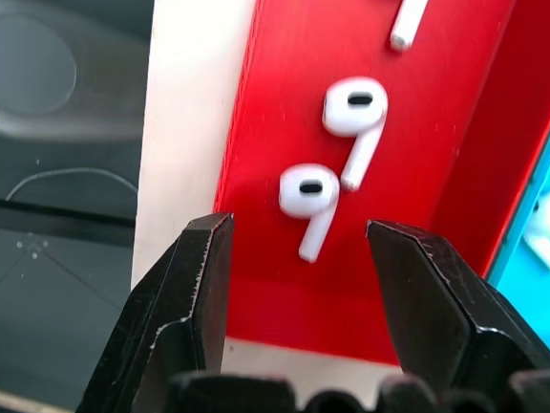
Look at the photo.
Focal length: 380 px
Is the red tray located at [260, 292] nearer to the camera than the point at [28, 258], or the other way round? red tray located at [260, 292]
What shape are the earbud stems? The stems are straight, slim cylinders with rounded sides.
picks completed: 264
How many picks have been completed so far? 264 picks have been completed.
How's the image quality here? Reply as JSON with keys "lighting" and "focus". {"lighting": "bright", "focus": "slightly soft"}
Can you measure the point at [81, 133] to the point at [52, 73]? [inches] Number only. 1.7
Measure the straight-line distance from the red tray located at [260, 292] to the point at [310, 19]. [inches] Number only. 3.2
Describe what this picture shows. White wireless earbuds lie in a red tray between two black gripper fingers, with part of a bright blue container at the right and a dark surface at the left.
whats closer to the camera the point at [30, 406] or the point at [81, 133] point at [81, 133]
